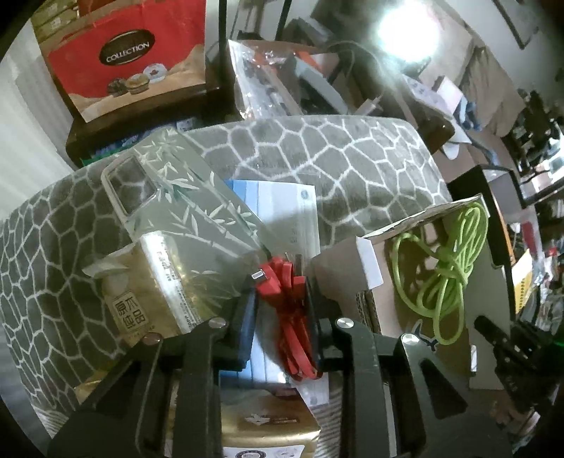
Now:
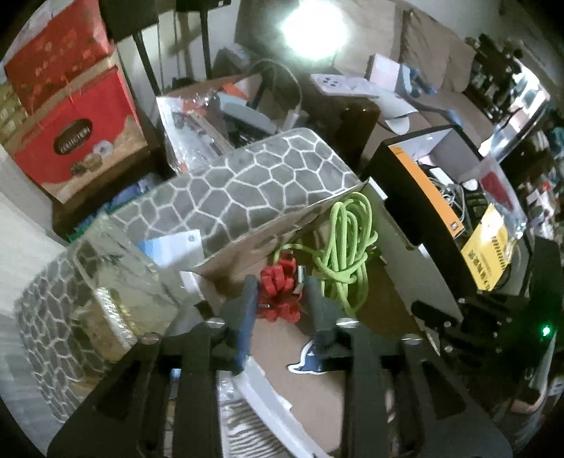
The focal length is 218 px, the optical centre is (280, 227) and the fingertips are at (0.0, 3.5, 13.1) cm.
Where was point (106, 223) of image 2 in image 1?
[173, 140]
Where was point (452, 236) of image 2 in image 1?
[511, 266]
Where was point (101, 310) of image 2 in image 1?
[147, 267]
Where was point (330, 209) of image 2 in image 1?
[459, 212]
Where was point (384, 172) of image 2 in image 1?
[471, 192]
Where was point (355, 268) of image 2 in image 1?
[469, 273]
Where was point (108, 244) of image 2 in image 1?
[172, 169]
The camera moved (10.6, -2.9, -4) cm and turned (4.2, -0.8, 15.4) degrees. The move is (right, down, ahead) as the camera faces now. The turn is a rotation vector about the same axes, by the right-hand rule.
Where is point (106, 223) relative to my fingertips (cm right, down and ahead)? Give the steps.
Match in image 1: (173, 140)
Lens distortion: too large to triangulate
Depth ~ 19.6 cm
Right of the camera ~ -20.4 cm
Down from the camera ~ -0.5 cm
From the fingertips = (right, down, depth) - fingertips = (-20.4, -0.5, 19.6) - (0.0, 3.5, 13.1) = (-20.4, -4.0, 6.5) cm
Is that point where the fingertips would close? no
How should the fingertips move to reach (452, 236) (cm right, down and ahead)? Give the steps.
Match in image 1: (511, 266)
Lens distortion: too large to triangulate
Depth ~ 18.4 cm
Right of the camera ~ 18.8 cm
Down from the camera ~ 1.0 cm
From the fingertips = (right, down, depth) - fingertips = (18.8, 1.0, 18.4) - (0.0, 3.5, 13.1) = (18.8, -2.5, 5.3) cm
Is that point where the fingertips would close? no
